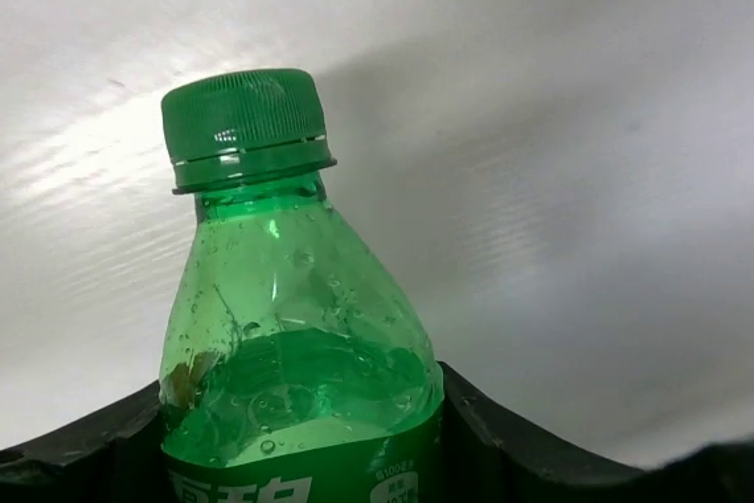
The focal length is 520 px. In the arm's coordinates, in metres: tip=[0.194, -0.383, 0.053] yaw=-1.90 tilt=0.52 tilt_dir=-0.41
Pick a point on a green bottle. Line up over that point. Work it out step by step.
Green bottle: at (303, 377)
Where the gripper would land: (321, 367)
Offset right in the picture ≈ -0.002 m
Offset up in the picture ≈ 0.026 m
Picture right, in the arm's axes = (cos(yaw), sin(yaw)) = (cos(-1.90), sin(-1.90)) = (-0.323, -0.946)
Picture up, in the arm's axes = (-sin(yaw), cos(yaw)) = (0.946, -0.323)
Move = offset right * picture right + offset up * picture up = -0.002 * (-0.323, -0.946) + 0.026 * (0.946, -0.323) = (0.025, -0.007) m
Goal = tip + move = (0.194, -0.383) + (0.025, -0.007) = (0.219, -0.390) m
Distance to move = sqrt(0.025^2 + (-0.007)^2) = 0.026 m
Lined up already (within 0.02 m)? 0.026 >= 0.02, so no
